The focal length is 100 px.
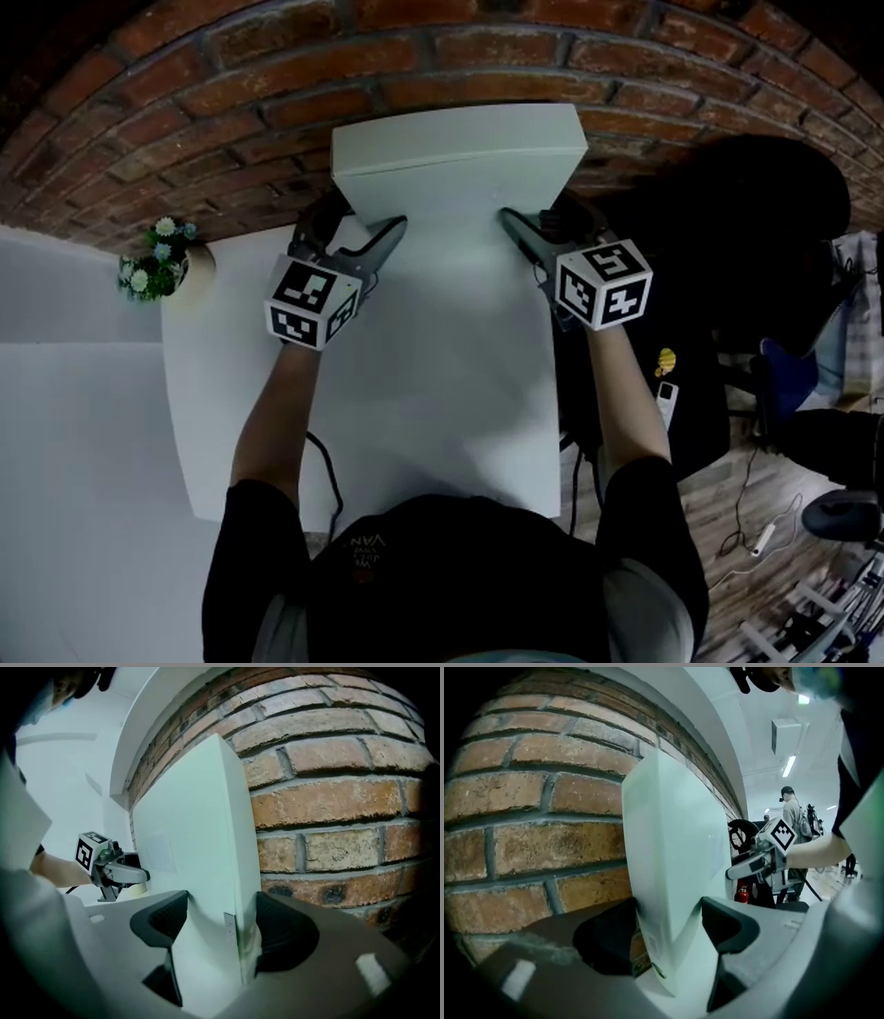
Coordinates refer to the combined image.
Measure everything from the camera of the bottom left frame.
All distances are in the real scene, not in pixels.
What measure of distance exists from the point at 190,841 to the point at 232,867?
4.0 cm

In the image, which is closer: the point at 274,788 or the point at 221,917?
the point at 221,917

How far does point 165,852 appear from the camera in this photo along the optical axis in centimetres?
10.6

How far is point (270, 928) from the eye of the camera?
5.9cm

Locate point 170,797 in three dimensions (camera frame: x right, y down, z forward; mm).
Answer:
(-51, -43, 93)

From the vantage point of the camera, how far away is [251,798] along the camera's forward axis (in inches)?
5.27

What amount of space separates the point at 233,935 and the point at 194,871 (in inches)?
2.47

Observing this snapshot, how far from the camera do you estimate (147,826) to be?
12.3cm

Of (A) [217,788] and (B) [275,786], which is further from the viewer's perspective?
(B) [275,786]

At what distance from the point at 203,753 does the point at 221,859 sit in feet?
0.272

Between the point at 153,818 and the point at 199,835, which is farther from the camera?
the point at 153,818

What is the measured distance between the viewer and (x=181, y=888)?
0.326 feet

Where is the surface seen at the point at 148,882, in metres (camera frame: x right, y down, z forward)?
(-0.123, 0.069, 0.146)

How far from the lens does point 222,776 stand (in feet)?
0.205

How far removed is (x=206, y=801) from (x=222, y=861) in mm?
43

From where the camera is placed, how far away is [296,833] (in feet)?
0.358

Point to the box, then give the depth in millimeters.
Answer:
(192, 825), 79 millimeters

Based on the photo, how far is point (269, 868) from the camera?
0.440 ft
